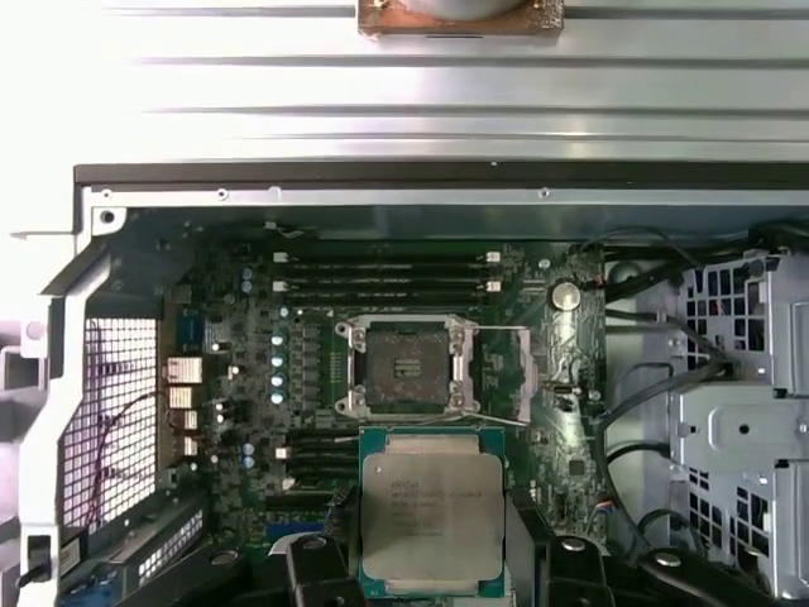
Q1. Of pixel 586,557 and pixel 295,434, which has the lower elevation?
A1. It's pixel 295,434.

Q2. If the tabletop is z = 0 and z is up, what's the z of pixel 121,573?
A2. It's 12.2 cm up.

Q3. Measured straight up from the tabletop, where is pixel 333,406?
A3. Its height is 1.5 cm.

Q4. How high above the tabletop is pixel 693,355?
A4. It's 1.6 cm up.

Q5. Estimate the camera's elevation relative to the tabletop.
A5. It's 37.7 cm up.

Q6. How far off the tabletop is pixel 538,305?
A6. Its height is 1.6 cm.

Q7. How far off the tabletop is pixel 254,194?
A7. Its height is 16.6 cm.

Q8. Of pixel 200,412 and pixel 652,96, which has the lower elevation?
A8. Pixel 652,96 is lower.

